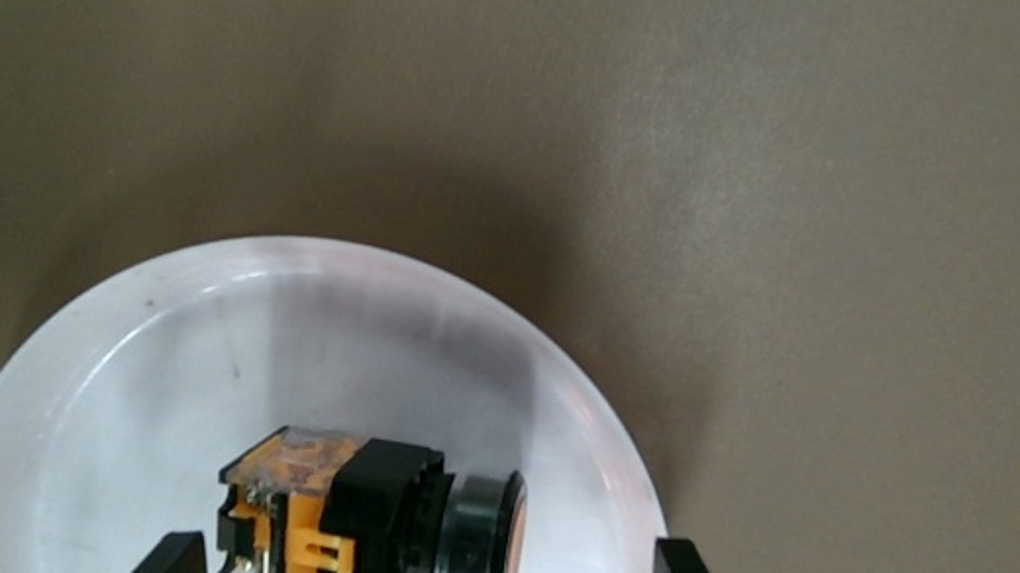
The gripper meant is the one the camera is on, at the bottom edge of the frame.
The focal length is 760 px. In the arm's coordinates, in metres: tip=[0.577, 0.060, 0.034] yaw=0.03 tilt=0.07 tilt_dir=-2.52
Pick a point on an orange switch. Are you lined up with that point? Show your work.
Orange switch: at (369, 519)
Spot straight below the gripper: (438, 549)
Error right in the image ≈ -0.015 m
Error up in the image ≈ 0.006 m
Image right, in the arm's axes = (cos(yaw), sin(yaw)) = (cos(0.03), sin(0.03)) = (1.000, 0.030)
Image up, in the arm's axes = (-sin(yaw), cos(yaw)) = (-0.030, 1.000)
Move = error right × image right + error up × image up = -0.015 × (1.000, 0.030) + 0.006 × (-0.030, 1.000) = (-0.015, 0.006) m
New position = tip + move = (0.577, 0.060) + (-0.015, 0.006) = (0.562, 0.066) m
Distance to move = √((-0.015)² + 0.006²) = 0.016 m
Lined up (within 0.02 m)? 0.016 < 0.02, so yes
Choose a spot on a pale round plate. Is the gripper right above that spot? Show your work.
Pale round plate: at (91, 395)
Spot straight below the gripper: (438, 549)
Error right in the image ≈ -0.095 m
Error up in the image ≈ 0.024 m
Image right, in the arm's axes = (cos(yaw), sin(yaw)) = (cos(0.03), sin(0.03)) = (1.000, 0.030)
Image up, in the arm's axes = (-sin(yaw), cos(yaw)) = (-0.030, 1.000)
Move = error right × image right + error up × image up = -0.095 × (1.000, 0.030) + 0.024 × (-0.030, 1.000) = (-0.096, 0.021) m
New position = tip + move = (0.577, 0.060) + (-0.096, 0.021) = (0.481, 0.081) m
Distance to move = √((-0.096)² + 0.021²) = 0.098 m
Lined up (within 0.02 m)? 0.098 ≥ 0.02, so no
